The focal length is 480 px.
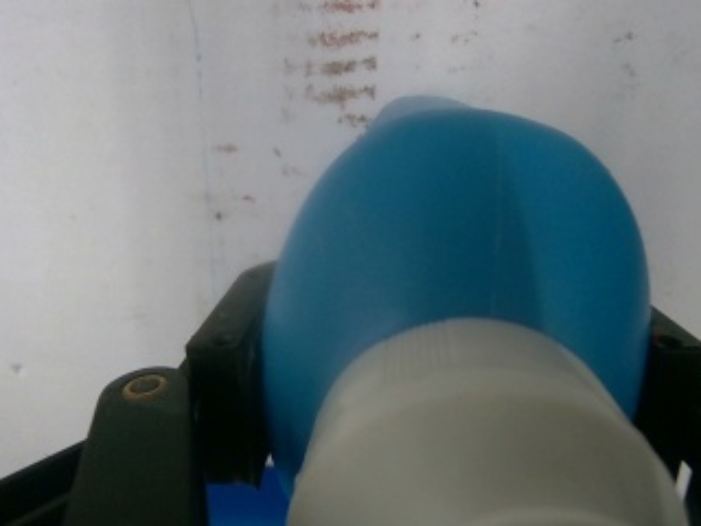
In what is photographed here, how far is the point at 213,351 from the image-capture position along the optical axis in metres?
0.075

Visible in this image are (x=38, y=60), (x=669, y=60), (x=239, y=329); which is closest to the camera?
(x=239, y=329)

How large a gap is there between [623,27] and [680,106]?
42 millimetres

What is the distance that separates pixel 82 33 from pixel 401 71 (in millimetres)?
138

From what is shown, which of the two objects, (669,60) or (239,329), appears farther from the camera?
(669,60)

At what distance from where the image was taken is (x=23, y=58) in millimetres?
213

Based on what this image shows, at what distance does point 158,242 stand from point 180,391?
177 millimetres

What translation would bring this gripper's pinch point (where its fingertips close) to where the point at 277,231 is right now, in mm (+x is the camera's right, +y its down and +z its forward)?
(-49, -23, 114)

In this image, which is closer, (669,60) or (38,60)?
(669,60)

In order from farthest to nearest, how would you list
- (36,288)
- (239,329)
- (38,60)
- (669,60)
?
1. (36,288)
2. (38,60)
3. (669,60)
4. (239,329)

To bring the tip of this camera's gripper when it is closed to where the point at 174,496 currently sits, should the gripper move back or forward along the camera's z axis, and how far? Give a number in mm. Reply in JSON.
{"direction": "back", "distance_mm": 60}

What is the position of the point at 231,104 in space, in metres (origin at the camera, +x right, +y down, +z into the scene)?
(-0.052, -0.070, 0.211)

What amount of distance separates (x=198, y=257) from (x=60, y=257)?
0.069 meters

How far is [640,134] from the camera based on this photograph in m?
0.201

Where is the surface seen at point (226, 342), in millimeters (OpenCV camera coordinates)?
(-20, 13, 77)

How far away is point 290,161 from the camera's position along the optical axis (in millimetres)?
216

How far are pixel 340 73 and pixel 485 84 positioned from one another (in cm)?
6.2

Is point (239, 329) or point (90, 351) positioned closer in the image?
point (239, 329)

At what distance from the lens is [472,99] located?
20.2cm

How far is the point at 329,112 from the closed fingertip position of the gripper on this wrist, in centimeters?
12.3

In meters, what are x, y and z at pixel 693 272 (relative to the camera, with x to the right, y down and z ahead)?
(0.164, 0.005, 0.218)

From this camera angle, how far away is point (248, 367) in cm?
7.8

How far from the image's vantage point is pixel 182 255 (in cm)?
23.4

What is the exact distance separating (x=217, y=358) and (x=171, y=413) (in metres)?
0.011

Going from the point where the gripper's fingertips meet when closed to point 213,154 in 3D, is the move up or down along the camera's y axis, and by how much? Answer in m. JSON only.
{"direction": "up", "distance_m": 0.057}

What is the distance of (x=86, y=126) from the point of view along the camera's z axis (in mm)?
219

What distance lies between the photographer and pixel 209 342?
3.01 inches
